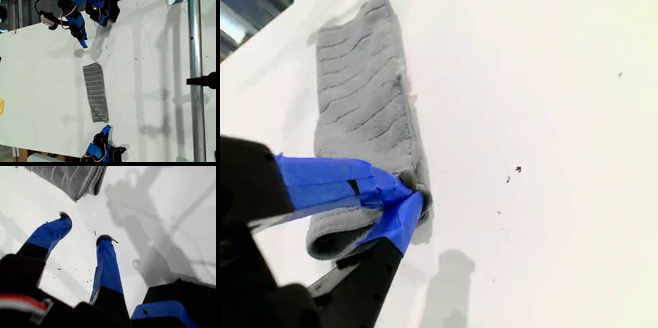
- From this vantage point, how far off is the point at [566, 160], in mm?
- Roughly 166 mm
